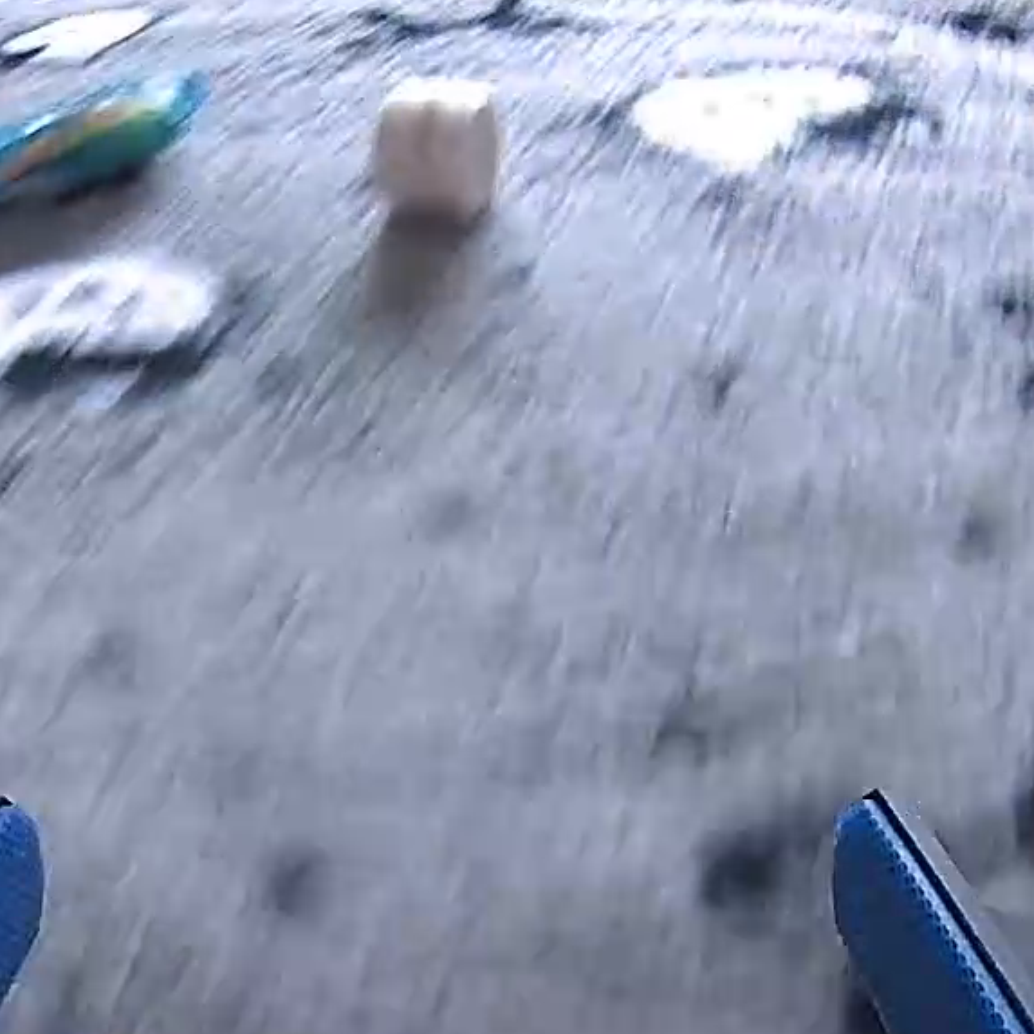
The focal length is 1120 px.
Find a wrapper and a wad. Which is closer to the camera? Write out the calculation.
Wrapper: at (67, 147), depth ~ 31.6 cm
Wad: at (433, 147), depth ~ 26.7 cm
Depths: 26.7 < 31.6
Answer: wad
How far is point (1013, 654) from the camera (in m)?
0.164
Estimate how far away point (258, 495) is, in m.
0.219
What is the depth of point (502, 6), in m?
0.393
